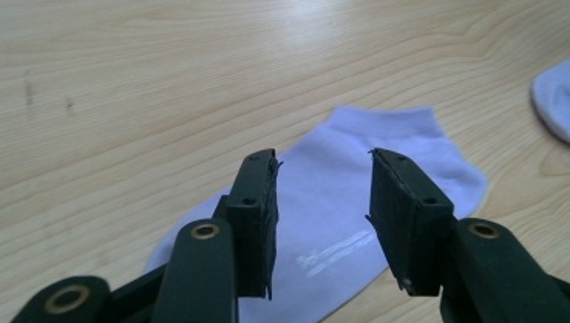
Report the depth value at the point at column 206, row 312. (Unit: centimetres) 5.1 centimetres
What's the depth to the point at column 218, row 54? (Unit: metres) 0.228 metres
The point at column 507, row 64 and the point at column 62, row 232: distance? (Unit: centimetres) 30.8 centimetres
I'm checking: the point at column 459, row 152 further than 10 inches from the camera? no
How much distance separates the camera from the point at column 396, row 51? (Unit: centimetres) 24.5 centimetres
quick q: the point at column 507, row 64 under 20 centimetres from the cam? no
